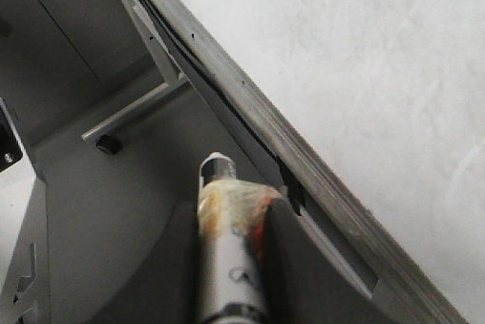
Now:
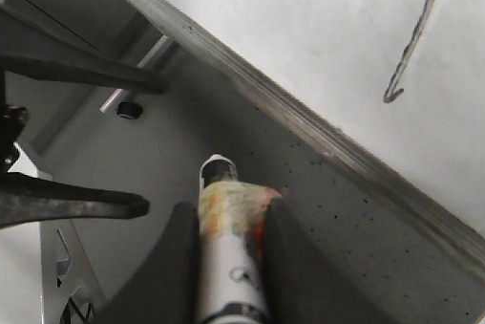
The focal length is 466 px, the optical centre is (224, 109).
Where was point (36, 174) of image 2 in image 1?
[35, 180]
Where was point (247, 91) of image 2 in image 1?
[285, 154]
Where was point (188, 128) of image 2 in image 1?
[162, 178]
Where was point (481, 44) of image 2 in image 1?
out of view
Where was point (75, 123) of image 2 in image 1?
[50, 143]
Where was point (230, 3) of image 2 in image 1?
[292, 71]
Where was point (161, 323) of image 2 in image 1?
on the gripper
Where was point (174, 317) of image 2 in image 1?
on the gripper
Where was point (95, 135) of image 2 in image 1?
[67, 160]
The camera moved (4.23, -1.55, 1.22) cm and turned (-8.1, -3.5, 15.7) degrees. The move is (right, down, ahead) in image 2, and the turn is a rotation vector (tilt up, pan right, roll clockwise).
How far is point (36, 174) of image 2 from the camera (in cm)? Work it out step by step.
Match in image 1: (35, 180)
Lens distortion: small
With the camera's turn undone = (35, 180) rotated by (8.1, 3.5, -15.7) degrees = (86, 156)
Parallax in x = 86 - 36 = 50 px
Pixels from centre = 86 - 224 = -138 px
Depth = (focal length * move right - pixels from centre * move ahead) / parallax = (466 * 4.23 - (-138) * 1.22) / 50 = (1971.18 - (-168.36)) / 50 = 2139.54 / 50 = 42.8 cm
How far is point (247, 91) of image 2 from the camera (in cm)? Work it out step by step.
Match in image 1: (285, 154)
Lens distortion: small
With the camera's turn undone = (285, 154) rotated by (8.1, 3.5, -15.7) degrees = (315, 67)
Parallax in x = 315 - 247 = 68 px
Pixels from centre = 315 - 224 = 91 px
Depth = (focal length * move right - pixels from centre * move ahead) / parallax = (466 * 4.23 - 91 * 1.22) / 68 = (1971.18 - 111.02) / 68 = 1860.16 / 68 = 27.4 cm
